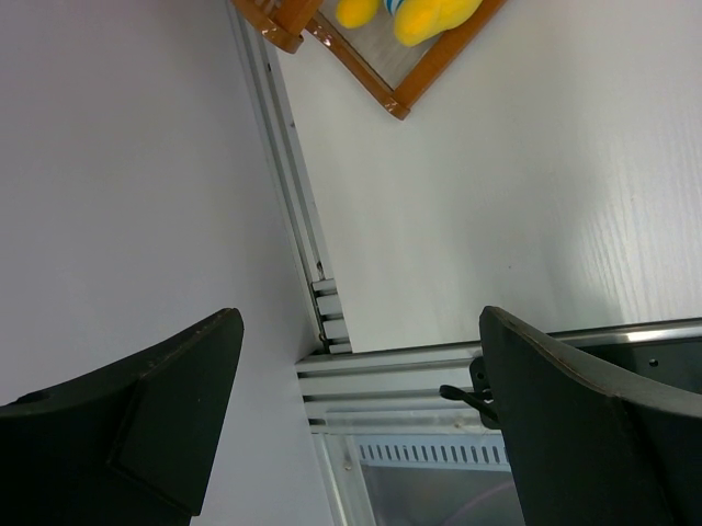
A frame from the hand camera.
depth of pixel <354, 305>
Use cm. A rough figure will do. 47 cm
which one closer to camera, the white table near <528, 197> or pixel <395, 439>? the white table near <528, 197>
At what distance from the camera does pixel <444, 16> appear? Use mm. 310 mm
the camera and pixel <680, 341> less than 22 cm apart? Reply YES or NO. NO
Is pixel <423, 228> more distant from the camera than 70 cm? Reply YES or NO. NO
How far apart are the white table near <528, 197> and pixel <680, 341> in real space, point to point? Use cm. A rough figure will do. 16 cm
